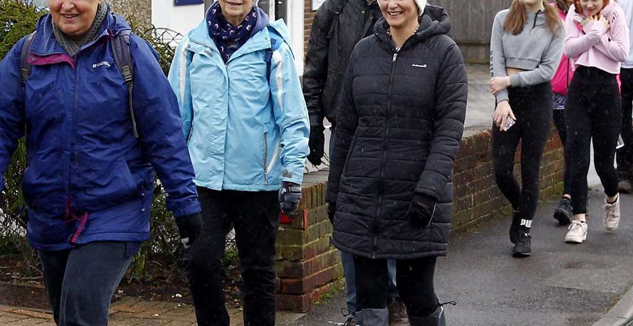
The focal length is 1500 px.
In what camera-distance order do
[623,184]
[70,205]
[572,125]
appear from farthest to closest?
[623,184] → [572,125] → [70,205]

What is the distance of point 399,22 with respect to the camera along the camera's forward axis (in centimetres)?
622

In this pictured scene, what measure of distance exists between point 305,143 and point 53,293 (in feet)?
4.41

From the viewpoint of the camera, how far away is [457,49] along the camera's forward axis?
649 centimetres

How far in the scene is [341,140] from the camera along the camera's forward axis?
22.1 feet

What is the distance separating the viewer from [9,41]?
343 inches

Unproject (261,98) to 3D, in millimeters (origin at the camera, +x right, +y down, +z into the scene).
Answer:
(-238, -278, 6499)

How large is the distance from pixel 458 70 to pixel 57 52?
68.4 inches

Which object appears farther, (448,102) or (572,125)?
(572,125)

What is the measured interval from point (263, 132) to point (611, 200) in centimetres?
483

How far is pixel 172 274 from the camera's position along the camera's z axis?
8625 millimetres

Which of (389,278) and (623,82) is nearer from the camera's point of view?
(389,278)

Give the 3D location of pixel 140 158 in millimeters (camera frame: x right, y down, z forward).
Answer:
(-646, -17, 5541)

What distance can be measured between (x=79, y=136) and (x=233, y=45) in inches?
51.6

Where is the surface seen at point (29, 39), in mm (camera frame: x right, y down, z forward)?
(-1041, -448, 5516)

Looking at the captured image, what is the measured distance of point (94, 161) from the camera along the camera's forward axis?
17.6 ft

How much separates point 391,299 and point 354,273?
0.92m

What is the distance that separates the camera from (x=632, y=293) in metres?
8.86

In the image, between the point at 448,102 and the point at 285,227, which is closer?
the point at 448,102

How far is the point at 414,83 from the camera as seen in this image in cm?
621

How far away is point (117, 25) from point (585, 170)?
17.7ft

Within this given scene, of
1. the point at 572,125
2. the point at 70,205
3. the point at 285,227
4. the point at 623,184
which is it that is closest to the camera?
the point at 70,205

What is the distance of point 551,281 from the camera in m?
9.12
